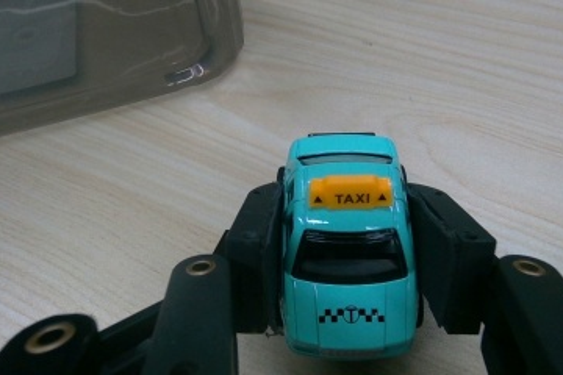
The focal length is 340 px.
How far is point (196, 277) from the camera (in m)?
0.06
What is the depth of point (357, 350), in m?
0.07
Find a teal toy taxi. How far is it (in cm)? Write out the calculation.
Position in the image: (347, 264)
Opposite edges: (281, 247), (411, 246)
Apparent size = √((411 - 281)² + (247 - 246)²) = 130 px
Real size ≈ 2.9 cm
Depth = focal length × real size / apparent size = 340 × 2.9 / 130 = 7.6 cm
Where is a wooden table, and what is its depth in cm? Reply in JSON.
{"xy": [532, 94], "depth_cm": 14.5}
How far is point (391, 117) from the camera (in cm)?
14.1
